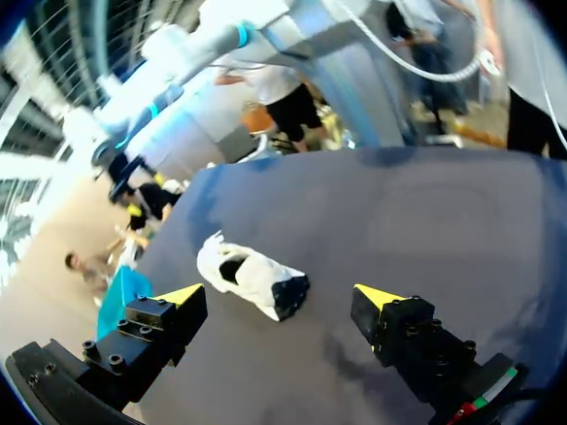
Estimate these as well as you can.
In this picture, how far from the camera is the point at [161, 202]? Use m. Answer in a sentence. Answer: The point at [161, 202] appears at a camera distance of 1.51 m.
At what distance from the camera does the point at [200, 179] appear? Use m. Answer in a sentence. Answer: Judging by eye, the point at [200, 179] is 1.07 m from the camera.
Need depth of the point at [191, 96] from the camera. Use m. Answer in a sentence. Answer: In this image, the depth of the point at [191, 96] is roughly 1.62 m.
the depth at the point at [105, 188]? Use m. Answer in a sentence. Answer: Seen from the camera, the point at [105, 188] lies at a depth of 1.65 m.
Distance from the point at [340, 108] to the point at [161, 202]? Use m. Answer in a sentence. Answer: distance from the point at [161, 202] to the point at [340, 108] is roughly 1.52 m
